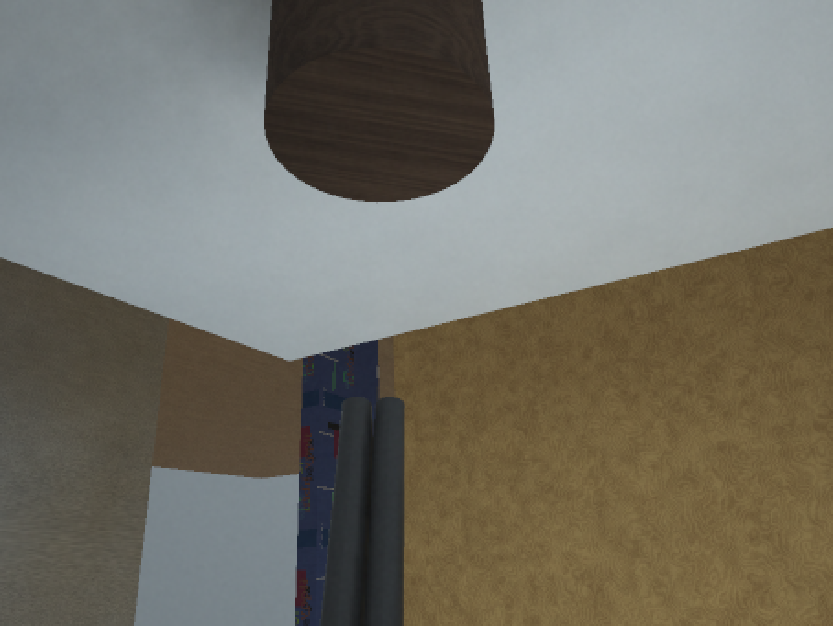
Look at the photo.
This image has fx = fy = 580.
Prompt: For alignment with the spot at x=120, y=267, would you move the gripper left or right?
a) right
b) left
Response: b) left

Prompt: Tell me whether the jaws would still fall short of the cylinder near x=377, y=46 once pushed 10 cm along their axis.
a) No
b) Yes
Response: a) No

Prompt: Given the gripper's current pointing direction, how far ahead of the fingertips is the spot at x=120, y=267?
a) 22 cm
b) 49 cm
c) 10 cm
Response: a) 22 cm

